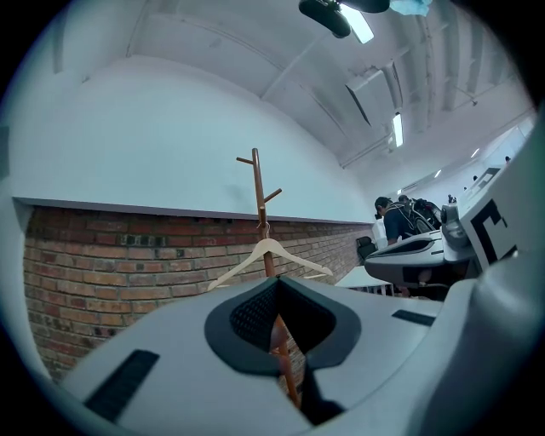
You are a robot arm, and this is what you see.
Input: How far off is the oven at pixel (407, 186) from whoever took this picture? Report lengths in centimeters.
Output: I don't see the oven anywhere in the frame.
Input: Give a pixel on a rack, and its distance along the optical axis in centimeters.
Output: (257, 192), 53.5cm
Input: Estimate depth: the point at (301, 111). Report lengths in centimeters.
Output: Estimated at 175.0cm.
